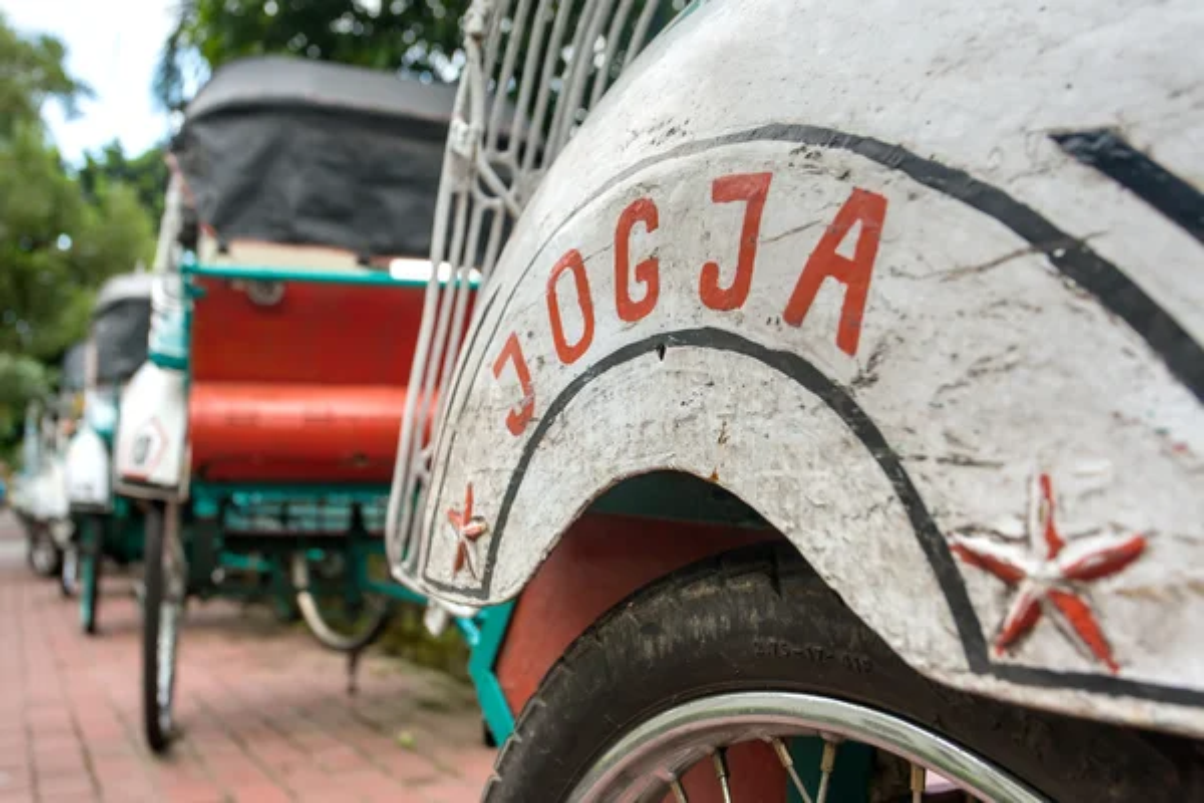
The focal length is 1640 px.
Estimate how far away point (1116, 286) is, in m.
1.807
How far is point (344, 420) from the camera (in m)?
3.787
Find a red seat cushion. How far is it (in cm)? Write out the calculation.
Position in the image: (293, 432)
Endpoints: (189, 428), (398, 432)
Size in pixels = √((398 − 189)² + (432 − 428)²) = 209 px
Actual size ≈ 48.0 cm
Distance = focal length × actual size ÷ size in pixels = 1640 × 48.0 ÷ 209 = 376.7 cm
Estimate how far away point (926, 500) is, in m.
1.855
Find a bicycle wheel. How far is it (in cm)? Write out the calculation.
Position in the image: (161, 621)
Endpoints: (157, 751), (165, 506)
Size in pixels = √((165 − 157)² + (751 − 506)²) = 245 px
Actual size ≈ 58.0 cm
Distance = focal length × actual size ÷ size in pixels = 1640 × 58.0 ÷ 245 = 388.2 cm
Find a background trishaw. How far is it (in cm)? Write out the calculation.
Position in the image: (285, 348)
Endpoints: (165, 745), (322, 65)
Size in pixels = √((322 − 165)² + (745 − 65)²) = 698 px
Actual size ≈ 171.4 cm
Distance = focal length × actual size ÷ size in pixels = 1640 × 171.4 ÷ 698 = 402.7 cm
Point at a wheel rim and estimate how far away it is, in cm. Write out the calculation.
Position in the image: (169, 623)
Endpoints: (163, 731), (171, 510)
Size in pixels = √((171 − 163)² + (731 − 510)²) = 221 px
Actual size ≈ 53.7 cm
Distance = focal length × actual size ÷ size in pixels = 1640 × 53.7 ÷ 221 = 398.5 cm
